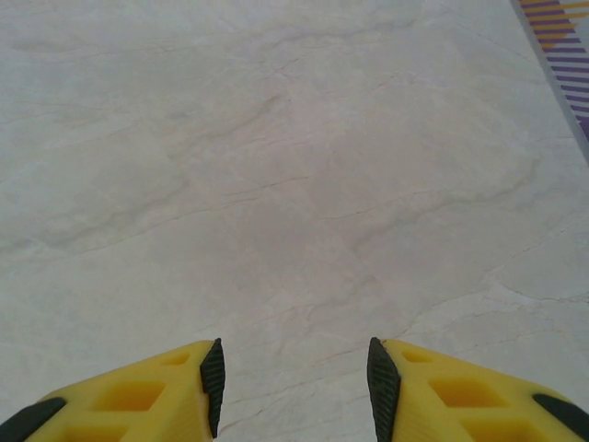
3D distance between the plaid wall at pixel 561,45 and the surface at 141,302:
47cm
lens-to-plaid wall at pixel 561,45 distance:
38cm
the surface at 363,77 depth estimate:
29cm
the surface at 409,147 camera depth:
27cm
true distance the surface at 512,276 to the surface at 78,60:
35cm
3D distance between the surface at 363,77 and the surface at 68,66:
22cm
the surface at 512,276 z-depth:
25cm
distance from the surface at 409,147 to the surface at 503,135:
8cm
